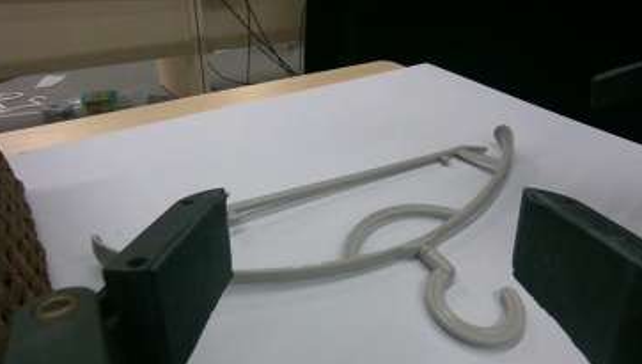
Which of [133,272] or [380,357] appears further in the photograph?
[380,357]

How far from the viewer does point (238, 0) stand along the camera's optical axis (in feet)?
5.351

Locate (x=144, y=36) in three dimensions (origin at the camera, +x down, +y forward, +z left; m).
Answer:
(-0.565, 1.527, 0.682)

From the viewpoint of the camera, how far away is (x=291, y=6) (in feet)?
5.809

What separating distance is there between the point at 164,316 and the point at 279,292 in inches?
7.68

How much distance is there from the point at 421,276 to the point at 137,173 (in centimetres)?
26.7

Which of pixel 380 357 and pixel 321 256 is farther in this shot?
pixel 321 256

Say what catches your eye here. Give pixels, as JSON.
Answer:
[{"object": "hanger", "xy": [392, 228]}]

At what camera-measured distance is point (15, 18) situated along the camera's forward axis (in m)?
1.285

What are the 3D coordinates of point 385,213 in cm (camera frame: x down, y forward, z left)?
(2.7, 32.4, -5.5)

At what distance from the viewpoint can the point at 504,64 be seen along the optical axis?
1.039m

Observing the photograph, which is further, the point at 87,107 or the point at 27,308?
the point at 87,107

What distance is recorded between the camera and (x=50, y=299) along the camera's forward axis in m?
0.066

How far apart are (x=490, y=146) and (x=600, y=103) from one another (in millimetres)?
160

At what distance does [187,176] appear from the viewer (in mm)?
360

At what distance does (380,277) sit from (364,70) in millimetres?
491

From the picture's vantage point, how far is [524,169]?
404mm

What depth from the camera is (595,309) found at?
0.072 metres
